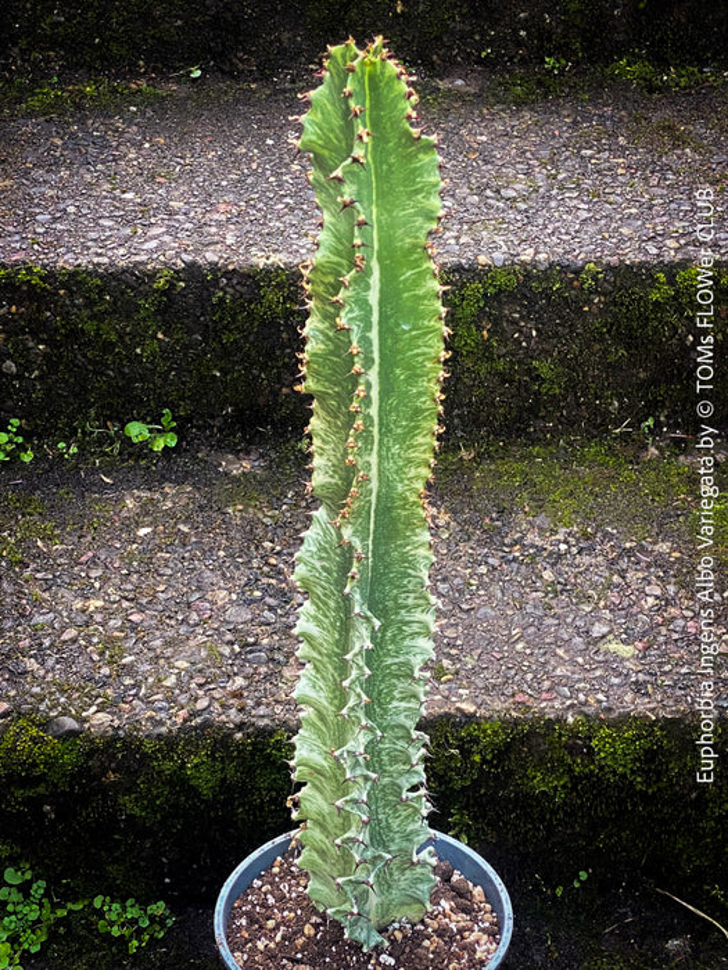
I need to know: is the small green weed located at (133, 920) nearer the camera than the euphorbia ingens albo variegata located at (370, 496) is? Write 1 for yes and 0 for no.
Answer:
0
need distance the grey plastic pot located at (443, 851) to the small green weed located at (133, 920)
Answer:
23.8 cm
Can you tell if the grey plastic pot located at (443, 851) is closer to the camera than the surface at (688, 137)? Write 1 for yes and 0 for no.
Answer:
1
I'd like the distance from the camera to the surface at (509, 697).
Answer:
95.1 cm
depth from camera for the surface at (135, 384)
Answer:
112.0 cm
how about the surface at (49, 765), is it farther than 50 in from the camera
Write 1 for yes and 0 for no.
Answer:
0
